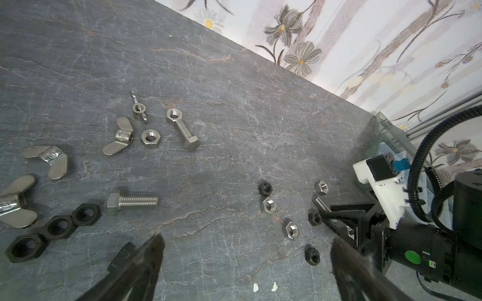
Input: how far is the hand from the silver screw at x=118, y=201 at the finger tips
In centimeters, please. Round it.
Output: 17 cm
Input: Along the gripper's forward direction, how far do the fingertips have left to the hex nut at x=59, y=228 (centimeters)? Round it.
Output: 6 cm
Input: Is the hex nut at x=59, y=228 left or right of the robot hand?
Output: Left
